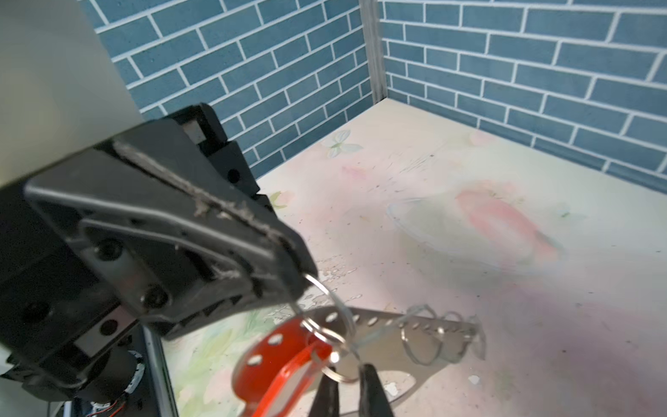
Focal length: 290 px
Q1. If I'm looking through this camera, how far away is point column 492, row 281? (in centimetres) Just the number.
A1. 38.9

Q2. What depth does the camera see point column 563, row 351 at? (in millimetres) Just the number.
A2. 314

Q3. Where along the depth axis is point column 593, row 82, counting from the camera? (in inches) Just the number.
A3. 17.2

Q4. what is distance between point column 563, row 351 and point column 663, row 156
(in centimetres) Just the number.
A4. 34.0

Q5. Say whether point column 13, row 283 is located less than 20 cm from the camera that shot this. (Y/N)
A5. Y

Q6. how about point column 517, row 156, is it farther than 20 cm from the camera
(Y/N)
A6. Y

